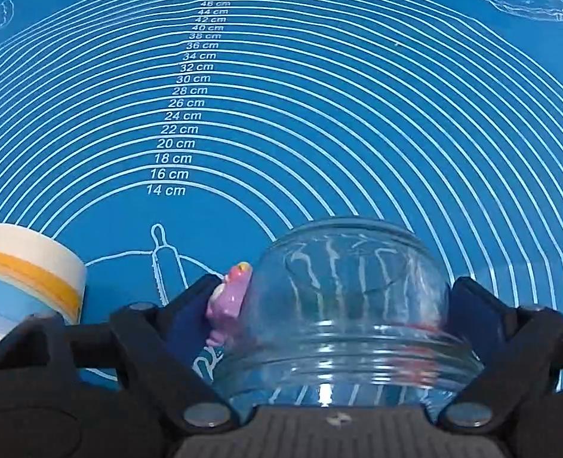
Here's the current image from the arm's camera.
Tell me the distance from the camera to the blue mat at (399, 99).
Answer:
9.2 in.
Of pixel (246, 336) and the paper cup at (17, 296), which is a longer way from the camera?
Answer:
The paper cup at (17, 296).
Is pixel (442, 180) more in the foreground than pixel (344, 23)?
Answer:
Yes.
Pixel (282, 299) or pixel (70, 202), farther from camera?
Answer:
Pixel (70, 202).
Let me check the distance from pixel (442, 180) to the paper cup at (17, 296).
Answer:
7.7 in.
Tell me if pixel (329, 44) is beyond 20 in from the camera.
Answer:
No.
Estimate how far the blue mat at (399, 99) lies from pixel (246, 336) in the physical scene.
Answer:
6.7 in.
